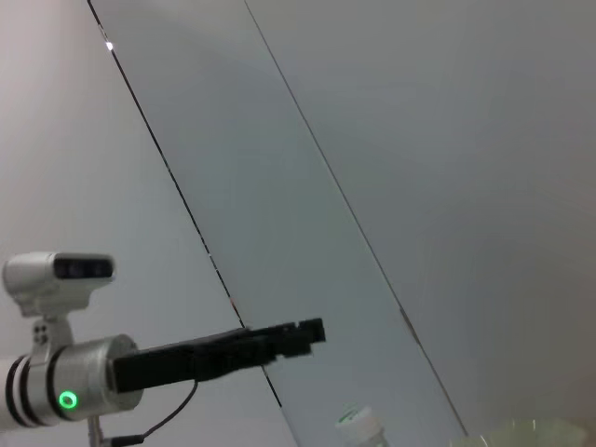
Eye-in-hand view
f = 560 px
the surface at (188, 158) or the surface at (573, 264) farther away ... The surface at (188, 158).
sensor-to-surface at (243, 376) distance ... 978 mm.
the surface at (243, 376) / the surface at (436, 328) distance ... 439 mm.
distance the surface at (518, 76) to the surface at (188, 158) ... 620 mm.
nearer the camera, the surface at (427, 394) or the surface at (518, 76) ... The surface at (518, 76).
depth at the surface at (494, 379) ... 609 mm.
